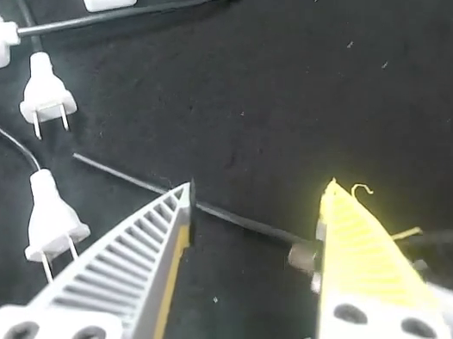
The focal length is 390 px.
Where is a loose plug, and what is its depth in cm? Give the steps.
Pixel: (46, 98)
Edge pixels: (20, 109), (63, 83)
Size in pixels = √((63 - 20)² + (109 - 83)²) = 50 px
Real size ≈ 2.4 cm
Distance = focal length × real size / size in pixels = 390 × 2.4 / 50 = 18.7 cm
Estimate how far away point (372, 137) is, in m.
0.209
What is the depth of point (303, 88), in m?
0.222
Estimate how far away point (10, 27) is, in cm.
21.0
